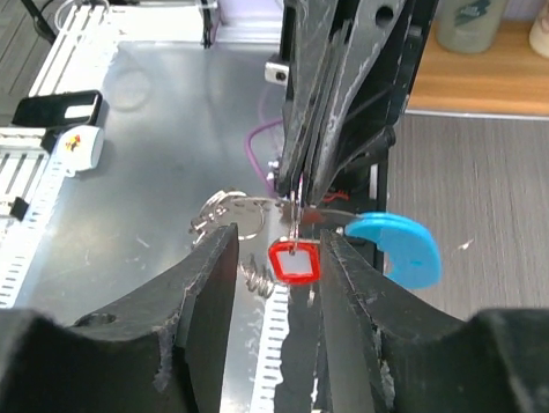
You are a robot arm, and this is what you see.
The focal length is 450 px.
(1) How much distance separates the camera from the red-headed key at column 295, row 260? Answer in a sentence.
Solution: The distance from the camera to the red-headed key at column 295, row 260 is 0.200 m.
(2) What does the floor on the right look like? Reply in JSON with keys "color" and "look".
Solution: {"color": "grey", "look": "wood-grain"}
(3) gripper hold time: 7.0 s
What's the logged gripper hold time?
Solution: 7.0 s
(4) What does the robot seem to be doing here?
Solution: It seems to be handling a bunch of keys and tags, with a red-rimmed piece between the gripper fingers.
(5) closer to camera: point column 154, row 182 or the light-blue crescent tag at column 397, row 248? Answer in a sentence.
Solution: In the comparison between point column 154, row 182 and the light-blue crescent tag at column 397, row 248, the closer to the camera is the light-blue crescent tag at column 397, row 248.
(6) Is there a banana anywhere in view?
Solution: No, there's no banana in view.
